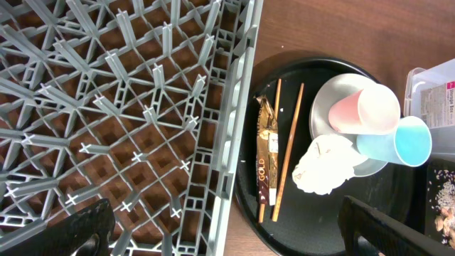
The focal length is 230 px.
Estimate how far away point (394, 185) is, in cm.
43.8
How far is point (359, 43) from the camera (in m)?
0.468
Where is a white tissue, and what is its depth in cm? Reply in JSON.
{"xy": [323, 170], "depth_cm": 35.2}
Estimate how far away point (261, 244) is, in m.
0.368
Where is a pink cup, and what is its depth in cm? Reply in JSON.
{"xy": [364, 114], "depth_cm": 33.7}
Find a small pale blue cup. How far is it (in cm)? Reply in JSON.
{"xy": [402, 148], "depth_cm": 36.3}
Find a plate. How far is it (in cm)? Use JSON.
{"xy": [346, 84], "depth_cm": 41.9}
